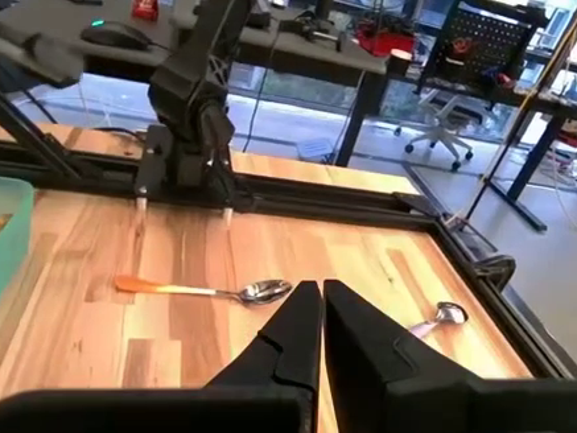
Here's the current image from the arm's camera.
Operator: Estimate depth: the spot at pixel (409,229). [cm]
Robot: ~64.6 centimetres
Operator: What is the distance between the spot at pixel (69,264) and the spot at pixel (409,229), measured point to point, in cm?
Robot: ~46.1 centimetres
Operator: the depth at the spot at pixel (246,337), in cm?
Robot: ~39.4 centimetres
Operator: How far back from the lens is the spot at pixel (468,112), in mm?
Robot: ~3401 millimetres
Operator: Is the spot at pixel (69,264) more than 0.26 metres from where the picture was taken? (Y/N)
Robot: Y
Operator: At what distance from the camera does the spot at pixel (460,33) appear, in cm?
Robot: ~198.2 centimetres
